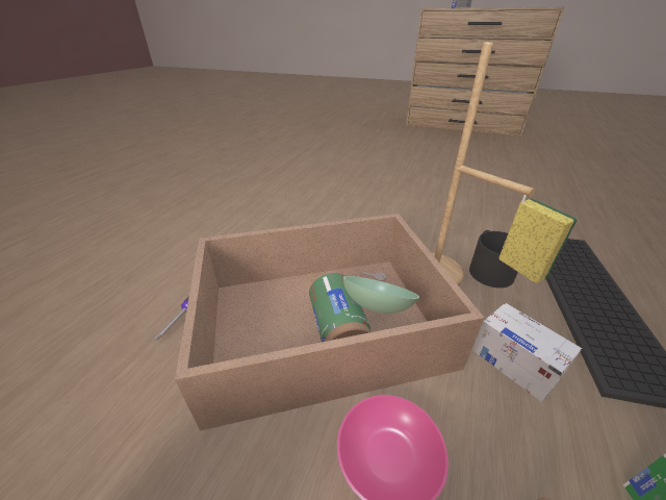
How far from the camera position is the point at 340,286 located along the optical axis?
21.60 inches

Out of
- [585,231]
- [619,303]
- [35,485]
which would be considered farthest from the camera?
[585,231]

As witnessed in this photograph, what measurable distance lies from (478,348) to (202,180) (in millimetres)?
986

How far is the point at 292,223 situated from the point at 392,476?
0.63m

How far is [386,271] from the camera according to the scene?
2.325ft

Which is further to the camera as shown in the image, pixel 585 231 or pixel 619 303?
pixel 585 231

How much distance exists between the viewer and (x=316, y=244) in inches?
26.04

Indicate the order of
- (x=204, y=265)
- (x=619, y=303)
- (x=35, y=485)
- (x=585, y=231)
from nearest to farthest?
(x=35, y=485) → (x=204, y=265) → (x=619, y=303) → (x=585, y=231)

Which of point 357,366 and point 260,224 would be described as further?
point 260,224

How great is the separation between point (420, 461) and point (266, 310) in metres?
0.35

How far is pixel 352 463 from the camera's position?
395 millimetres

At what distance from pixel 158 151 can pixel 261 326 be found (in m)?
1.12

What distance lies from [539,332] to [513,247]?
133 mm

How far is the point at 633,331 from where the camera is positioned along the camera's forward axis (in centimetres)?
55.4

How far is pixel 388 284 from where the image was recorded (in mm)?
579

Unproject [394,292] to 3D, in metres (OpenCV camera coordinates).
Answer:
(0.109, 0.074, 0.569)

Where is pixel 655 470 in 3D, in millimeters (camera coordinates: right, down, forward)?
(348, 238, 348)

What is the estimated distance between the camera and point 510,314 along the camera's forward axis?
1.683 feet

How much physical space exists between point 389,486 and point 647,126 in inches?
87.31

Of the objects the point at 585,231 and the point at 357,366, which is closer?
the point at 357,366

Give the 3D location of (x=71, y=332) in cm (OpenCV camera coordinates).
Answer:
(-46.6, 14.7, 57.4)

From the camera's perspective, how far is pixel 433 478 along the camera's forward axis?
1.236 feet

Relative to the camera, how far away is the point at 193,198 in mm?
1002
